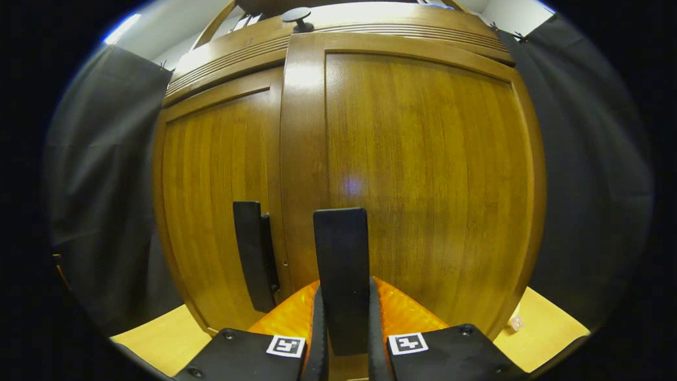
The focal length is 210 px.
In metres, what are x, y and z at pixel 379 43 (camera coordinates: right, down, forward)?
(0.042, -0.179, 0.167)

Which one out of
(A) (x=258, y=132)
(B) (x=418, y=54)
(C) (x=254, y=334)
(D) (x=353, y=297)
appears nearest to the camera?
(C) (x=254, y=334)

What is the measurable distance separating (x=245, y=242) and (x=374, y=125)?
0.18 metres

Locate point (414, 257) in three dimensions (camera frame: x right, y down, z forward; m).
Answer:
(0.074, 0.074, 0.184)

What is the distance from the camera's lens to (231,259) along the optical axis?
234 mm

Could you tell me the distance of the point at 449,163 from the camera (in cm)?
17.8

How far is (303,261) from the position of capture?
0.553 ft

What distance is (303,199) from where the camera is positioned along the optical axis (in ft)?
0.55

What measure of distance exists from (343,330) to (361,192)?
126mm

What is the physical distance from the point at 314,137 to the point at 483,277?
256 mm

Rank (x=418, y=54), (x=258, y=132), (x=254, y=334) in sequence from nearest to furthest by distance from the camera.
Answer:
1. (x=254, y=334)
2. (x=418, y=54)
3. (x=258, y=132)

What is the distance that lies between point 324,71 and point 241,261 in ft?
0.77

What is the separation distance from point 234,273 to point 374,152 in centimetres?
24.5

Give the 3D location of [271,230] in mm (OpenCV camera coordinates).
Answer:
(-76, 51, 221)

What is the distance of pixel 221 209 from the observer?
233mm

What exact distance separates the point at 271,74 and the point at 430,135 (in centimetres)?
20.4

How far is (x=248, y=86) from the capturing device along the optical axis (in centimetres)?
21.8

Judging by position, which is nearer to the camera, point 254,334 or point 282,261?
point 254,334

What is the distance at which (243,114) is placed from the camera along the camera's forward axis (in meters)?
0.22

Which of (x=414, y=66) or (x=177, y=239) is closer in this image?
(x=414, y=66)

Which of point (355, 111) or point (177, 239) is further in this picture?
point (177, 239)

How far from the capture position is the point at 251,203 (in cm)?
18.6

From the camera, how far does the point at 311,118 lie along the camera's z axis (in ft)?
0.55
